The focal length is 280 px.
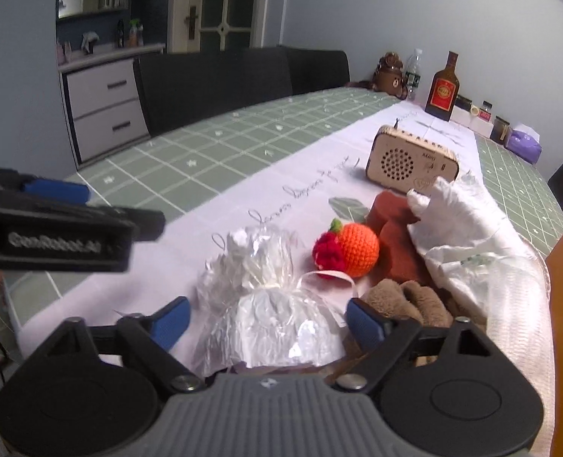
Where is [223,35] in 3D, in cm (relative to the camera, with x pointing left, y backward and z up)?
(33.7, -139.3, 117.1)

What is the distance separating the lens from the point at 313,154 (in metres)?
0.393

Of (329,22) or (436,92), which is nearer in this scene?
(436,92)

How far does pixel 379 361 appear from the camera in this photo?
66 mm

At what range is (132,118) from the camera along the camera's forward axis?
161.5 centimetres

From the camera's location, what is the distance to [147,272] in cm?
20.0

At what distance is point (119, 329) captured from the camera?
75 mm

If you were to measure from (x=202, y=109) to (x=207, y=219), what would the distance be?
12.08 inches

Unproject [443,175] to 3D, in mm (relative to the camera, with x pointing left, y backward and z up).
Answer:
(-198, -301, 64)

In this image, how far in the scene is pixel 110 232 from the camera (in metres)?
0.084

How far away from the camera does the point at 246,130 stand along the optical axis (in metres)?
0.435

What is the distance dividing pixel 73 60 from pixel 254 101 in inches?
71.65

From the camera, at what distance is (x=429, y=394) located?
0.048 meters

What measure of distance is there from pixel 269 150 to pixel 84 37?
2040 millimetres

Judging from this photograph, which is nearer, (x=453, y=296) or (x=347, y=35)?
(x=453, y=296)

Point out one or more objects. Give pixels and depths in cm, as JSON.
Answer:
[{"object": "brown plush cloth", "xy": [406, 300], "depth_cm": 14.9}, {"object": "brown-red sponge block", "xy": [395, 236], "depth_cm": 21.9}, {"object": "white crumpled cloth", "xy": [467, 236], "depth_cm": 17.4}, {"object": "red tuft", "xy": [329, 252], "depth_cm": 20.4}]

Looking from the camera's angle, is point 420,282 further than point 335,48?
No

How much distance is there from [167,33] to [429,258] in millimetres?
2029
